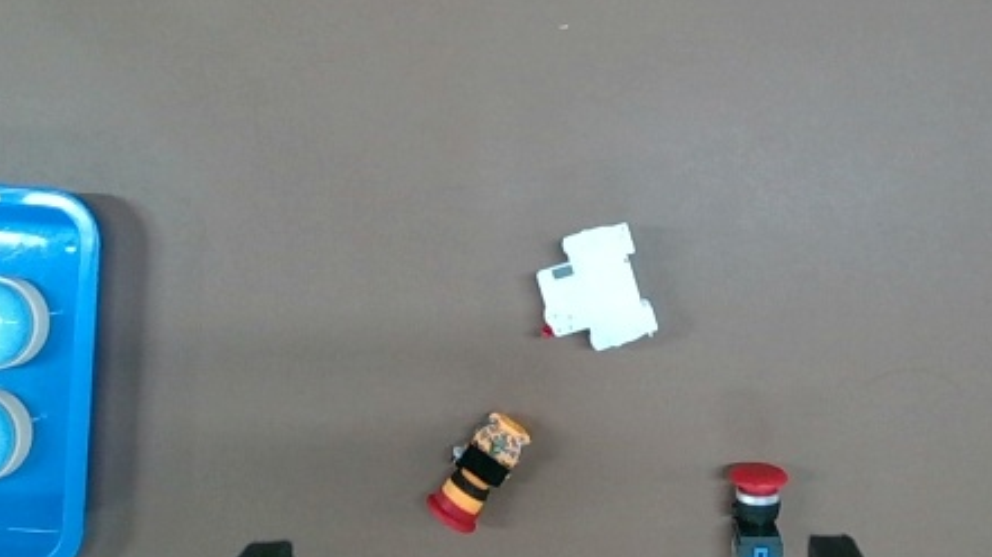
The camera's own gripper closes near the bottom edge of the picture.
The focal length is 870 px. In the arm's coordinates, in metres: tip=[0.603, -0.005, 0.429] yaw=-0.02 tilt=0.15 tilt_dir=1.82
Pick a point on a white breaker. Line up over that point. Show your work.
White breaker: pixel (598, 290)
Spot straight below the gripper: (612, 345)
Gap right in the image ≈ -0.010 m
Gap up in the image ≈ 0.036 m
Image right, in the arm's axes = (cos(yaw), sin(yaw)) = (cos(-0.02), sin(-0.02)) = (1.000, -0.020)
Image up, in the arm's axes = (-sin(yaw), cos(yaw)) = (0.020, 1.000)
Move = gap right × image right + gap up × image up = -0.010 × (1.000, -0.020) + 0.036 × (0.020, 1.000) = (-0.009, 0.036) m
Target = tip + move = (0.603, -0.005) + (-0.009, 0.036) = (0.594, 0.031) m
Distance to move = √((-0.009)² + 0.036²) = 0.037 m
Lined up before the move (within 0.02 m)? 0.037 ≥ 0.02, so no
